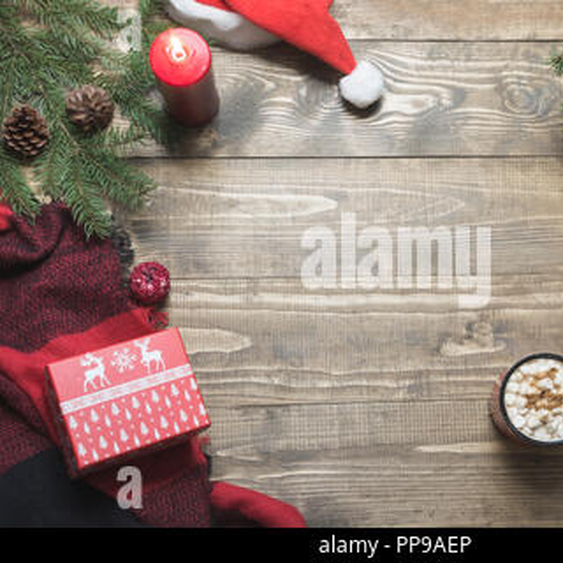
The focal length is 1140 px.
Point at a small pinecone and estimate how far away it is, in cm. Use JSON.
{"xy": [90, 108], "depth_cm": 100.9}
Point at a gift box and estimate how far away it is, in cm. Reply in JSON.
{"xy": [125, 402], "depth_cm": 94.0}
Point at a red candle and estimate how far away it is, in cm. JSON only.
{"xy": [185, 76], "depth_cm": 97.1}
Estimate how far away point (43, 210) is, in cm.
100.8
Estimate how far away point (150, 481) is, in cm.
98.9
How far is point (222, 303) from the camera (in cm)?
104.0
